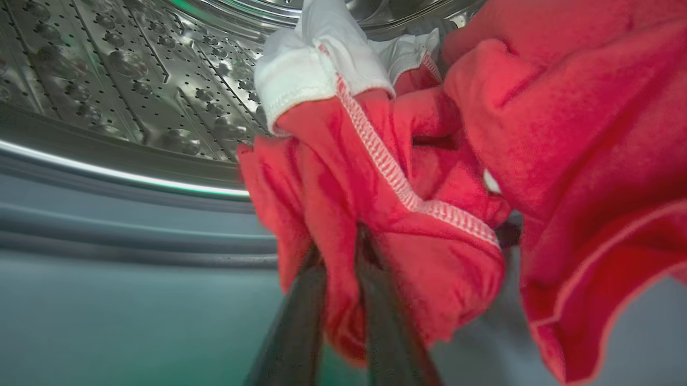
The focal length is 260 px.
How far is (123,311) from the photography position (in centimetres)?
9.2

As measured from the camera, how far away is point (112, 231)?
0.103 m

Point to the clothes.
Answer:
(564,133)

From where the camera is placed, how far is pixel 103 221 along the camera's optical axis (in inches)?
4.02

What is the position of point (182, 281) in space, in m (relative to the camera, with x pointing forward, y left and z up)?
(0.107, 0.068, -0.039)

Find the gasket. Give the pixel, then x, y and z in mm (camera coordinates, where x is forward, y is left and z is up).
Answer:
(108, 224), at (103, 97, -15)

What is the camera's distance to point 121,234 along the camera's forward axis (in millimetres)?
104

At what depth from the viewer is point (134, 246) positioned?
0.105 meters

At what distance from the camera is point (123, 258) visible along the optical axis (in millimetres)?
101

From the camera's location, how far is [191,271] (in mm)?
111

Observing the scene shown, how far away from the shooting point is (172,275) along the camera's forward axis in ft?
0.350

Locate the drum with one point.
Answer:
(133, 80)

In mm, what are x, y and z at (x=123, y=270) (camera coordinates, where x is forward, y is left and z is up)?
(99, 87, -33)
